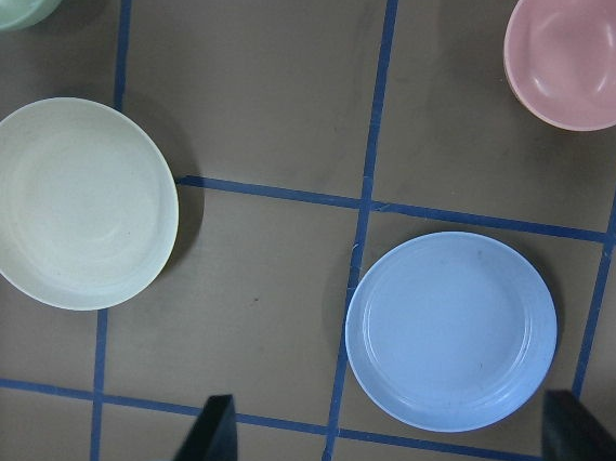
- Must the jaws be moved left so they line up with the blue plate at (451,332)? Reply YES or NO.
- NO
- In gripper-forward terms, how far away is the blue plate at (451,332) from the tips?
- About 335 mm.
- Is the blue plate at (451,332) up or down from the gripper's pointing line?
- Down.
